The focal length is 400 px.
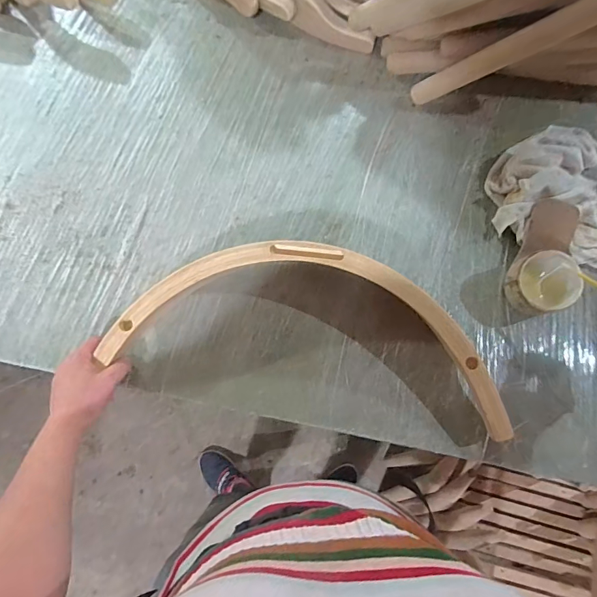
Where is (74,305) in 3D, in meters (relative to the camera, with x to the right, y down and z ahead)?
(-0.315, 0.011, 0.585)

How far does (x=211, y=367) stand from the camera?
54.2 centimetres

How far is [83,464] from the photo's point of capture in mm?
1281

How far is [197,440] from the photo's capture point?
1276mm

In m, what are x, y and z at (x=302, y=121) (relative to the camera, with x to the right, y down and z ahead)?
(0.009, -0.288, 0.654)

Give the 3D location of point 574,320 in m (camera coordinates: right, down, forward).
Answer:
(0.383, 0.030, 0.528)

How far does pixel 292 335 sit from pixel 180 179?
0.30 m

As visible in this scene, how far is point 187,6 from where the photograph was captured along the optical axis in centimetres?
73.9

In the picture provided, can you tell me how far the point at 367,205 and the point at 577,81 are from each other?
41.8 cm

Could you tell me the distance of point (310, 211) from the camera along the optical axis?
1.990 feet

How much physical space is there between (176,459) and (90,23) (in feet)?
3.72

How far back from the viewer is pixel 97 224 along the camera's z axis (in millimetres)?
618

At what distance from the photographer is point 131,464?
1259 mm

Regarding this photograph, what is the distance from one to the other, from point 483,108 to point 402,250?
11.32 inches

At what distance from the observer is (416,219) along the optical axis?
0.59 metres

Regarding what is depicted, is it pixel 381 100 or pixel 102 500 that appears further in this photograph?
pixel 102 500

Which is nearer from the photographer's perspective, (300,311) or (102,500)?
(300,311)

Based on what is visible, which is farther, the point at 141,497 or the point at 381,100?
the point at 141,497

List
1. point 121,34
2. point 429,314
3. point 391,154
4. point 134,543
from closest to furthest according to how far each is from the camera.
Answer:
point 429,314 < point 391,154 < point 121,34 < point 134,543

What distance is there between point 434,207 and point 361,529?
45.5 cm

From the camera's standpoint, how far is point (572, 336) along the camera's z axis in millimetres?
524

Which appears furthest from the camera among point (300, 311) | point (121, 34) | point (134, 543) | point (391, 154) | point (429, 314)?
point (134, 543)

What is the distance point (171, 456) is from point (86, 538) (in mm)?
326
